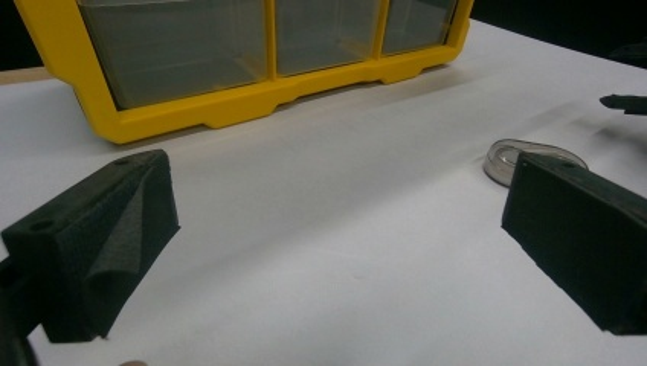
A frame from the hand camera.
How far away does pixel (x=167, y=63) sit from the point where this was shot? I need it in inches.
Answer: 8.9 in
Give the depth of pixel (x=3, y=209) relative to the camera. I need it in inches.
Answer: 7.2 in
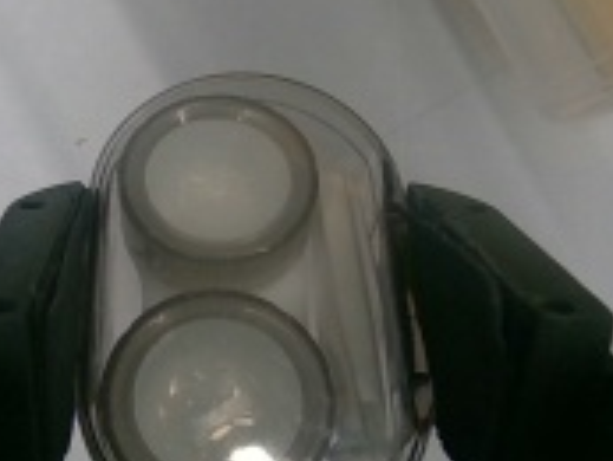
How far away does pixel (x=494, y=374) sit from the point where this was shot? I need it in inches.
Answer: 3.0 in
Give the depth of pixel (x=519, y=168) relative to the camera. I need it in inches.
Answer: 12.0 in
